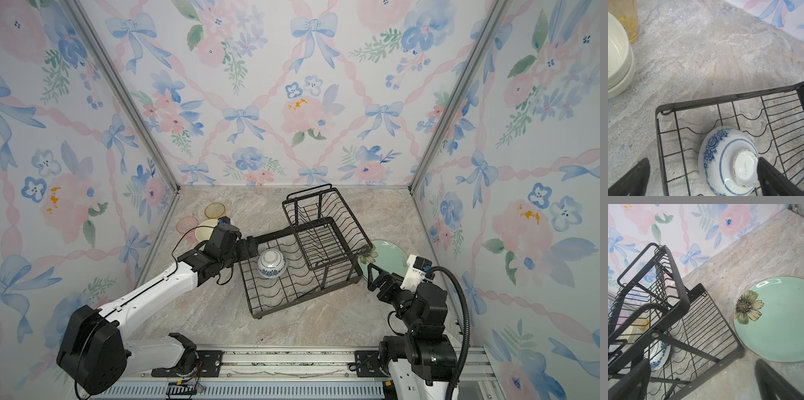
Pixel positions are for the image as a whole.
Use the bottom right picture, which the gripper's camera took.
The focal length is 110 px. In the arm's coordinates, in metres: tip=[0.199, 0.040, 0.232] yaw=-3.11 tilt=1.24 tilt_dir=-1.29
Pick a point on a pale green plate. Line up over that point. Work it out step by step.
Pale green plate: pixel (792, 322)
Where the gripper would land: (760, 384)
Error right in the image ≈ 0.104 m
Error up in the image ≈ 0.102 m
Image right, in the arm's axes = (cos(yaw), sin(yaw)) = (cos(-3.11), sin(-3.11)) = (-1.000, -0.032)
Image up, in the arm's axes = (-sin(yaw), cos(yaw)) = (0.032, -1.000)
Move = error right · image right + error up · image up = 0.104 · (-1.000, -0.032) + 0.102 · (0.032, -1.000) = (-0.101, -0.105) m
Goal = tip + move = (0.199, 0.040) + (-0.101, -0.105) = (0.098, -0.065) m
Distance to move = √((-0.101)² + (-0.105)²) = 0.146 m
Lined up before the move (within 0.02 m)? 0.146 ≥ 0.02, so no
